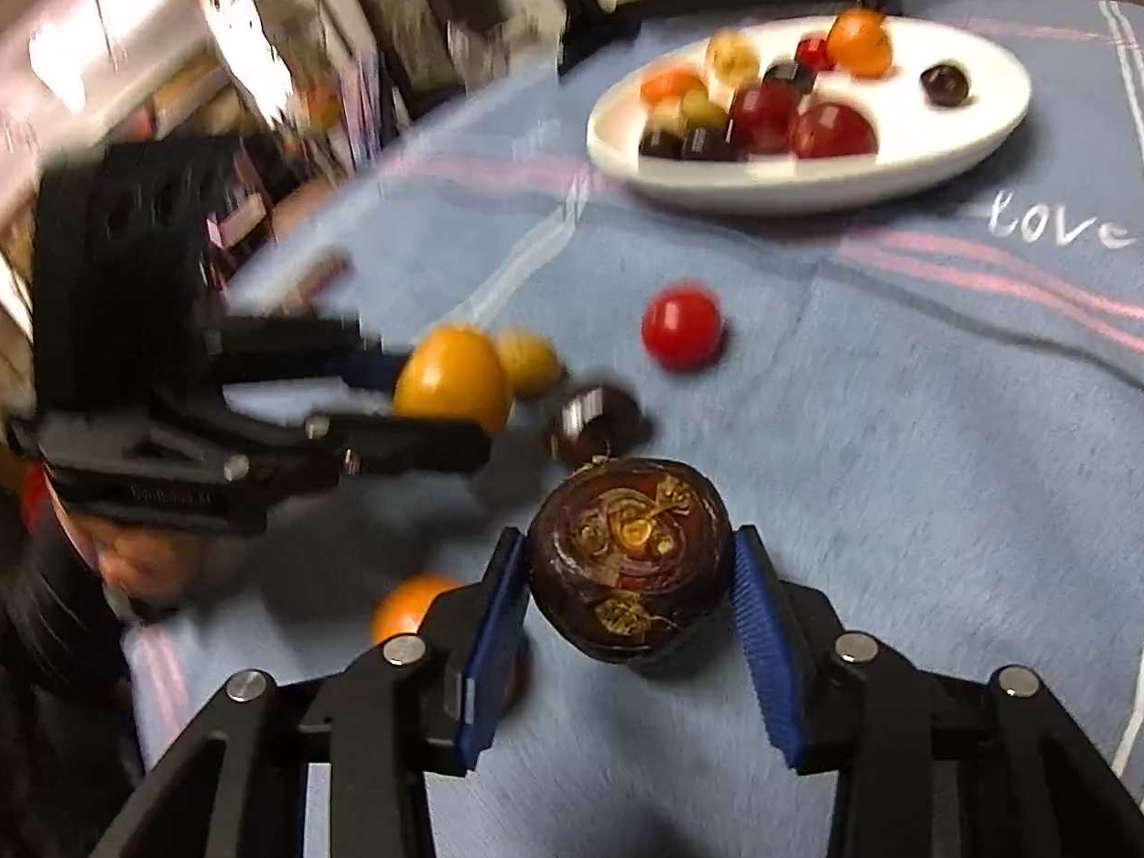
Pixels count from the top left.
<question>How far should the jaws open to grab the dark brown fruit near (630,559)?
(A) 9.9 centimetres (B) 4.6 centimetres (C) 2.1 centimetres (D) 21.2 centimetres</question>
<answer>B</answer>
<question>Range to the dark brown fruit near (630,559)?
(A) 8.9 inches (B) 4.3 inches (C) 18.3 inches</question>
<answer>B</answer>
